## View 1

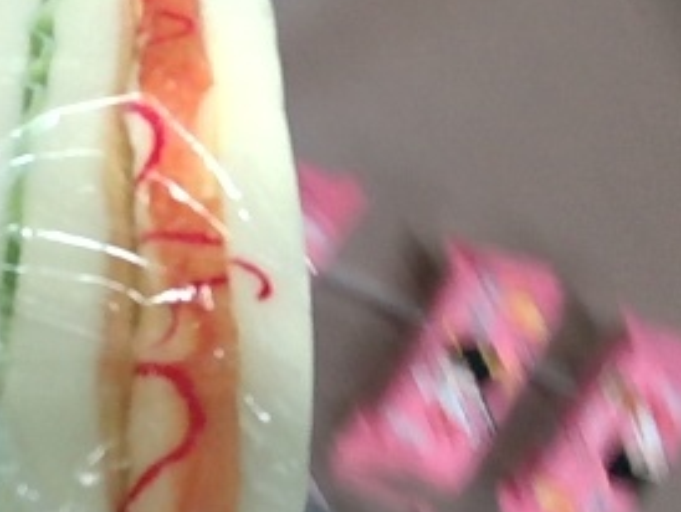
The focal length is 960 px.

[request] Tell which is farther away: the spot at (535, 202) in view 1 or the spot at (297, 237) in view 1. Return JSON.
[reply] {"answer": "spot at (535, 202) in view 1"}
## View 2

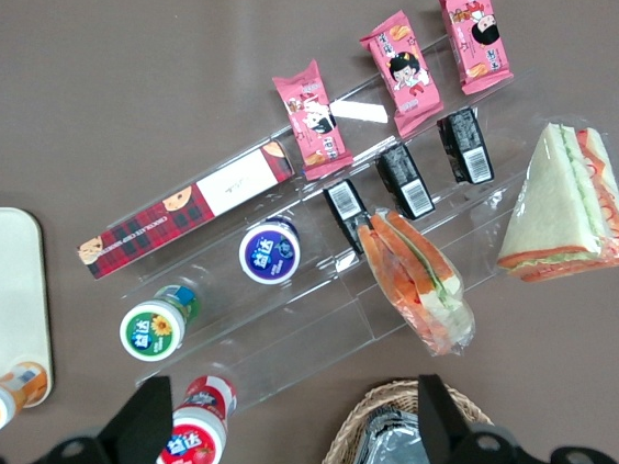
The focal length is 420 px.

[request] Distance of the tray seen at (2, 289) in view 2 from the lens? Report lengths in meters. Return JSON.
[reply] {"answer_m": 0.558}
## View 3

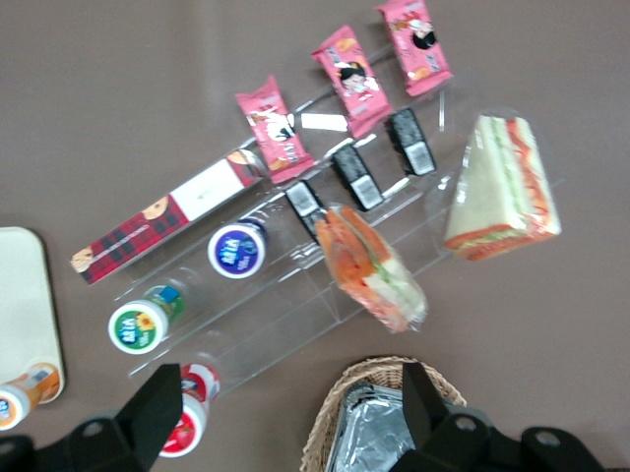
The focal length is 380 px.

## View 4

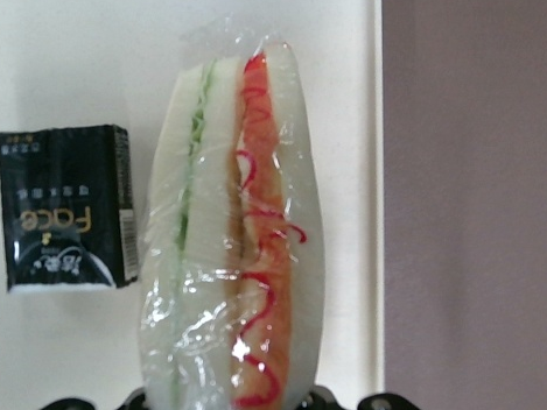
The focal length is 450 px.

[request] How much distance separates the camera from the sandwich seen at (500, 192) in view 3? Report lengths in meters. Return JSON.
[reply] {"answer_m": 0.315}
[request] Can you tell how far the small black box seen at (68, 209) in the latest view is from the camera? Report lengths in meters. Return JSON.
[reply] {"answer_m": 0.192}
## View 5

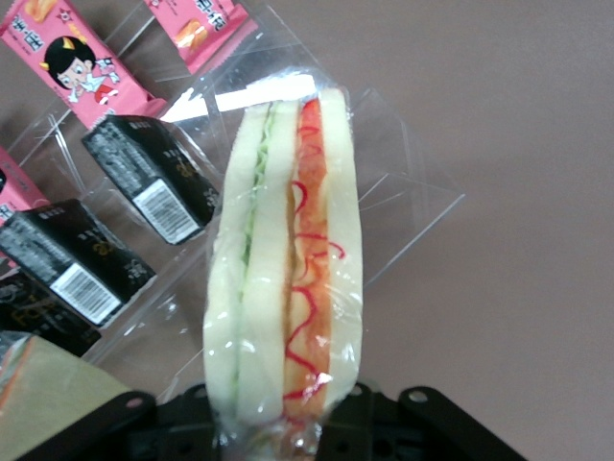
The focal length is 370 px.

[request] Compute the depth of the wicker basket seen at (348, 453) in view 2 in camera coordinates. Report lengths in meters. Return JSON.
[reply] {"answer_m": 0.543}
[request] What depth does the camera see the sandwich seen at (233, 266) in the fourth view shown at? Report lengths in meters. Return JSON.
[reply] {"answer_m": 0.101}
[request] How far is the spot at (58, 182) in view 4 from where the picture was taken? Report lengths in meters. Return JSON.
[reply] {"answer_m": 0.193}
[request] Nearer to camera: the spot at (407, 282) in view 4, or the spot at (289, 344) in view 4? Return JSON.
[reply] {"answer": "spot at (289, 344) in view 4"}
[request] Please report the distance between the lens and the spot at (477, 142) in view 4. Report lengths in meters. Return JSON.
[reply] {"answer_m": 0.219}
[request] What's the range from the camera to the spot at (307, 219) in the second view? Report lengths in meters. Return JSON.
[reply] {"answer_m": 0.535}
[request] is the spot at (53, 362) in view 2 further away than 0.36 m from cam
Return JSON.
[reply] {"answer": true}
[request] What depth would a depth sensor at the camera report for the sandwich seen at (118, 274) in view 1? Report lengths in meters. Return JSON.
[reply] {"answer_m": 0.106}
